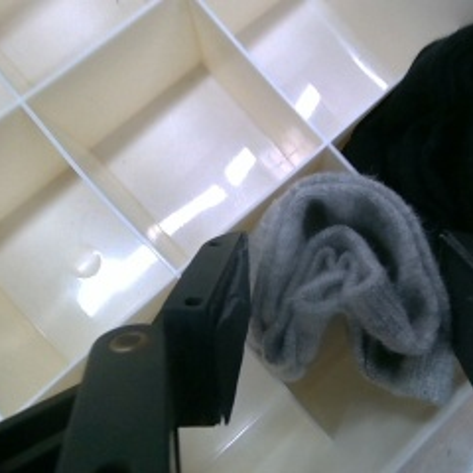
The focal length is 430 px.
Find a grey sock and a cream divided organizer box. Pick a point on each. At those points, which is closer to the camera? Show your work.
Grey sock: at (341, 261), depth ≈ 8.7 cm
Cream divided organizer box: at (107, 123), depth ≈ 15.5 cm
Depths: 8.7 < 15.5
Closer: grey sock
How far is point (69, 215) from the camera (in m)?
0.16
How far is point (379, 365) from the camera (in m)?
0.10
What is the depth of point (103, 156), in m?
0.16
